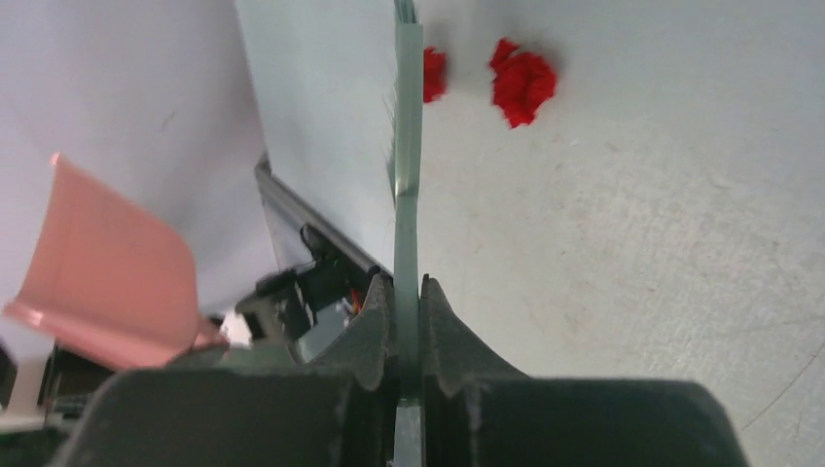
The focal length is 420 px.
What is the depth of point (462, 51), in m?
0.287
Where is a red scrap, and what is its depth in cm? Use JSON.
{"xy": [525, 78], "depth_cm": 24.6}
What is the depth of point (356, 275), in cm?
57.5
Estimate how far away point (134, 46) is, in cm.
56.8
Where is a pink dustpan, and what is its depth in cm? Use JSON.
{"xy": [107, 296], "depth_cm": 25.9}
